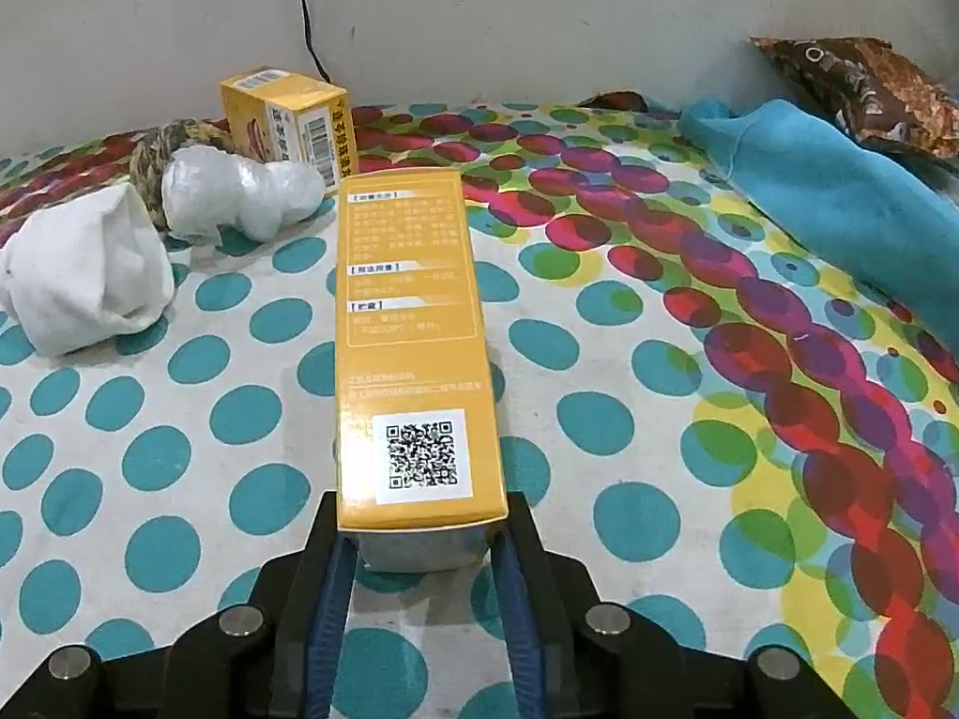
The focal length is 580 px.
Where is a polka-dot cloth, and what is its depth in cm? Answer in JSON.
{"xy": [51, 497], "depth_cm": 15.9}
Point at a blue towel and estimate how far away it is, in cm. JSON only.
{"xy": [914, 271], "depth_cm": 17.6}
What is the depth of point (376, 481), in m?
0.099
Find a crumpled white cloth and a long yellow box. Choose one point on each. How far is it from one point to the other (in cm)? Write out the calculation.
Crumpled white cloth: pixel (88, 276), depth ≈ 18.2 cm
Long yellow box: pixel (412, 374), depth ≈ 10.8 cm
Offset across the image ≈ 12.3 cm
Depth offset = 18.2 - 10.8 = 7.4 cm
Total distance = sqrt(offset across the image^2 + depth offset^2) = sqrt(12.3^2 + 7.4^2) = 14.4 cm
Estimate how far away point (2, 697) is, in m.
0.110
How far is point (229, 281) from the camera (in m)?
0.230
